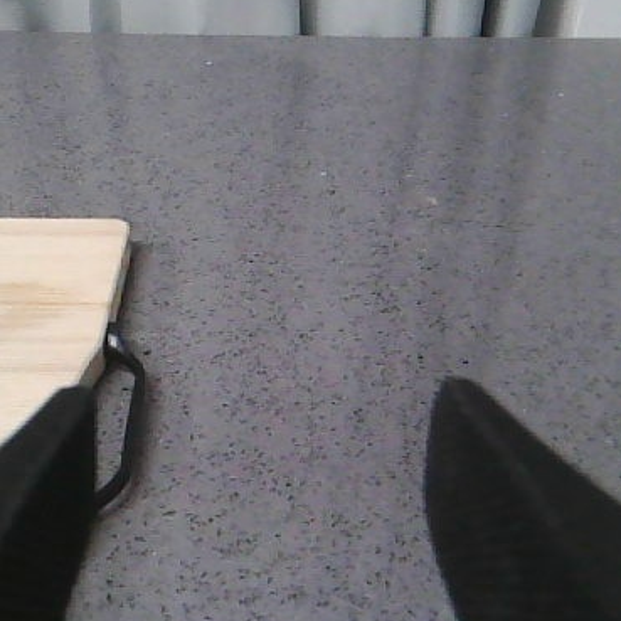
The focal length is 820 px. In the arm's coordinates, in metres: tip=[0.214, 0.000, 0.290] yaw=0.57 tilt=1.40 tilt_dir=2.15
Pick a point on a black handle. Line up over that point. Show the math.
Black handle: at (118, 421)
Where the gripper would land: below the image
Error right in the image: about -0.071 m
Error up in the image: about 0.173 m
Image right, in the arm's axes = (cos(yaw), sin(yaw)) = (cos(0.57), sin(0.57)) = (0.842, 0.540)
Image up, in the arm's axes = (-sin(yaw), cos(yaw)) = (-0.540, 0.842)
Move = error right * image right + error up * image up = -0.071 * (0.842, 0.540) + 0.173 * (-0.540, 0.842) = (-0.153, 0.107) m
Target = tip + move = (0.214, 0.000) + (-0.153, 0.107) = (0.061, 0.107) m
Distance to move = sqrt((-0.153)^2 + 0.107^2) = 0.187 m
Lined up before moving (within 0.02 m)? 0.187 >= 0.02, so no
